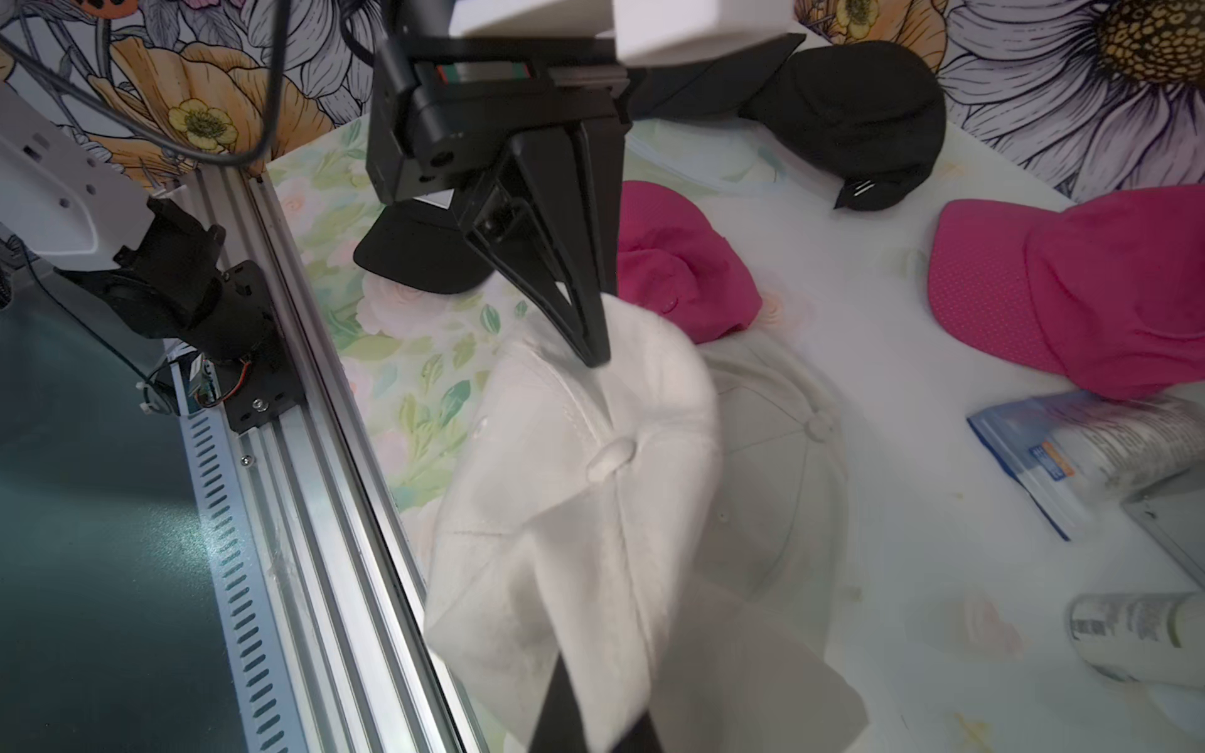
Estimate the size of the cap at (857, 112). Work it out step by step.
Physical size ≈ 17.3 cm
Edge pixels: (795, 53), (926, 177)
Size in the image = √((926 - 795)² + (177 - 53)²) = 180 px
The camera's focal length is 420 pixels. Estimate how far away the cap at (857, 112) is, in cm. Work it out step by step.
Distance = focal length × physical size / size in the image = 420 × 17.3 / 180 = 40.4 cm
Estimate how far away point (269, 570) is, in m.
0.350
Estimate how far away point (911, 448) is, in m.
0.341
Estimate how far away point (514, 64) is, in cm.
14.1
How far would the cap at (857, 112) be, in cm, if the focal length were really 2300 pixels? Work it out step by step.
Distance = focal length × physical size / size in the image = 2300 × 17.3 / 180 = 221.1 cm
